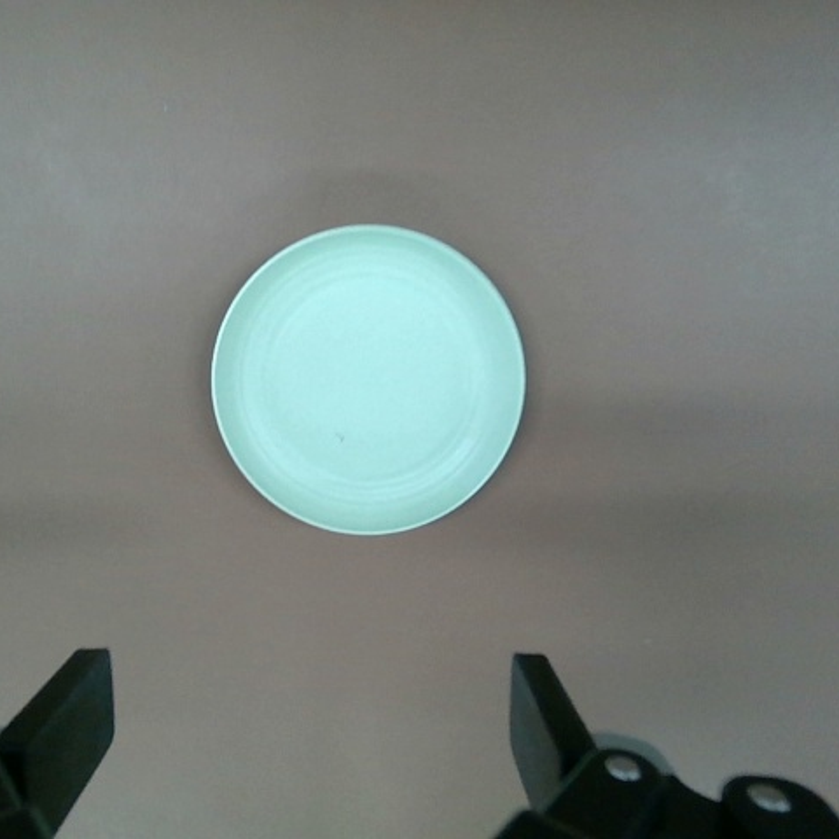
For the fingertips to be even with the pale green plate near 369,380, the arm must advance 35.1 cm.
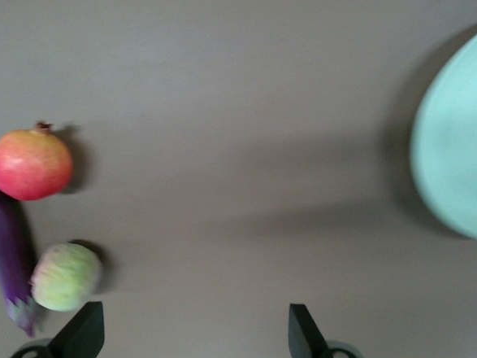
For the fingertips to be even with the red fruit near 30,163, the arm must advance 15.6 cm.
